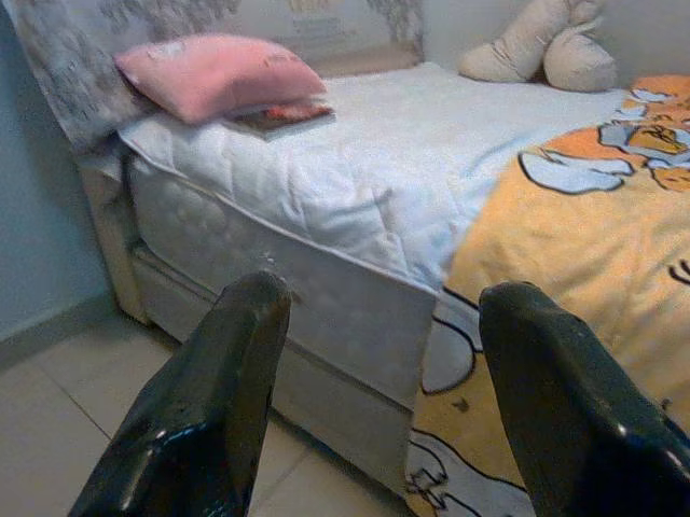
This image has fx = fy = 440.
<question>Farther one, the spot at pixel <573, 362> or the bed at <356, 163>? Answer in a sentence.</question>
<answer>Of the two, the spot at pixel <573, 362> and the bed at <356, 163>, the farther is the bed at <356, 163>.</answer>
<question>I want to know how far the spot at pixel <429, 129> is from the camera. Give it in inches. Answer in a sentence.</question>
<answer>The spot at pixel <429, 129> has a depth from the camera of 34.3 in.</answer>
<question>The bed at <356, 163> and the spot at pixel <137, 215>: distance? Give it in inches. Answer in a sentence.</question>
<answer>A straight line from the bed at <356, 163> to the spot at pixel <137, 215> would be 22.3 in long.</answer>
